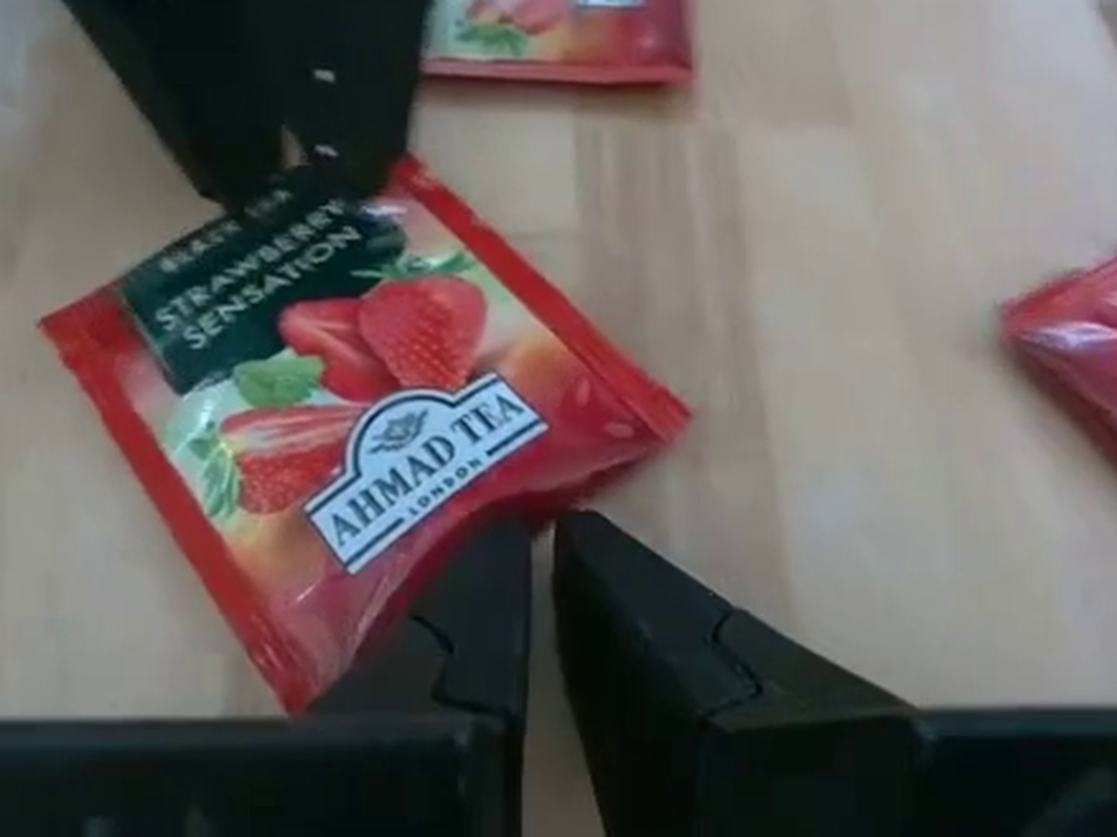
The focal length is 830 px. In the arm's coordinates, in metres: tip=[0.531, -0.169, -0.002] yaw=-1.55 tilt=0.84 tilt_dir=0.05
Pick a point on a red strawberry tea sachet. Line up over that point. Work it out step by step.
Red strawberry tea sachet: pixel (360, 418)
Spot straight below the gripper: (531, 529)
Error right in the picture ≈ -0.023 m
Error up in the picture ≈ 0.013 m
Picture right, in the arm's axes = (cos(yaw), sin(yaw)) = (cos(-1.55), sin(-1.55)) = (0.021, -1.000)
Picture up, in the arm's axes = (-sin(yaw), cos(yaw)) = (1.000, 0.021)
Move = error right × picture right + error up × picture up = -0.023 × (0.021, -1.000) + 0.013 × (1.000, 0.021) = (0.013, 0.023) m
Goal = tip + move = (0.531, -0.169) + (0.013, 0.023) = (0.544, -0.146) m
Length of the move = √(0.013² + 0.023²) = 0.026 m
Already lined up (within 0.02 m)? 0.026 ≥ 0.02, so no
